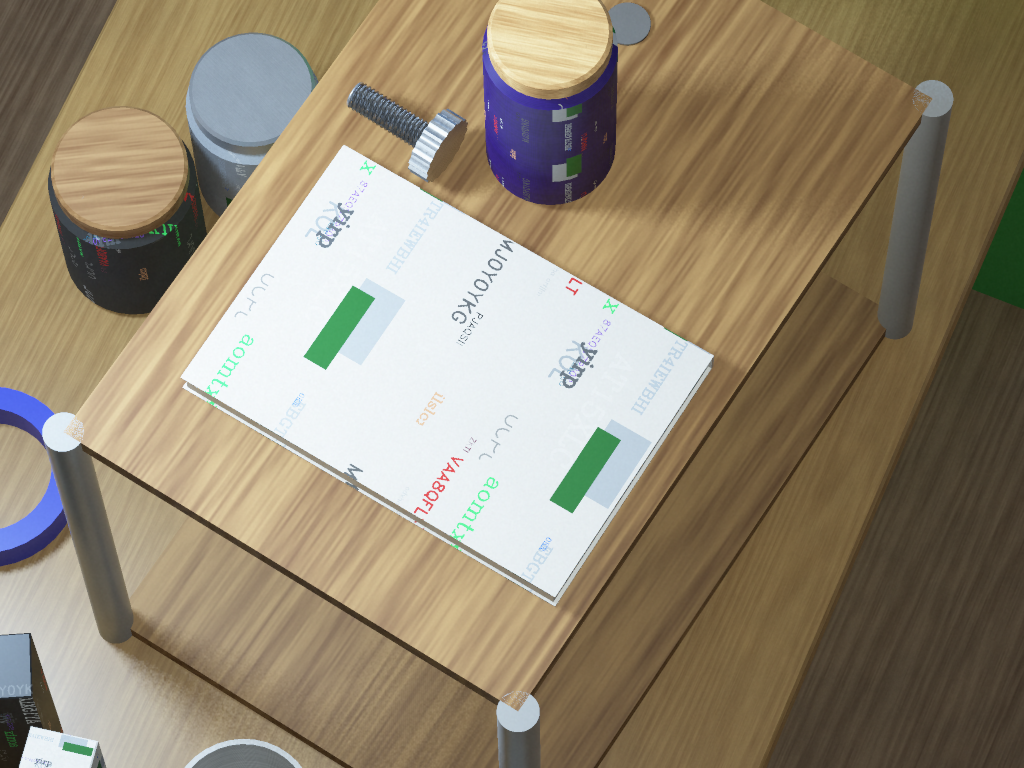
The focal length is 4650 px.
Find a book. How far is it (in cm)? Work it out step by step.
Pixel: (448, 374)
Edge pixels: (262, 262), (636, 482)
Span in the image = √((636 - 262)² + (482 - 262)²) = 434 px
Physical span ≈ 22.8 cm
Depth = focal length · physical span / span in the image = 4650 · 22.8 / 434 = 244.3 cm
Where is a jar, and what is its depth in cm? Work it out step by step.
Pixel: (125, 206)
Edge pixels: (56, 224), (199, 195)
Span in the image = √((199 - 56)² + (224 - 195)²) = 146 px
Physical span ≈ 8.3 cm
Depth = focal length · physical span / span in the image = 4650 · 8.3 / 146 = 264.3 cm
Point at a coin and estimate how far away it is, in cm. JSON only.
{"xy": [630, 23], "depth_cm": 247.3}
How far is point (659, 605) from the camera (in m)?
2.665
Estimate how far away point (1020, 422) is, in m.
3.363
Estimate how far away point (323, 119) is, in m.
2.456
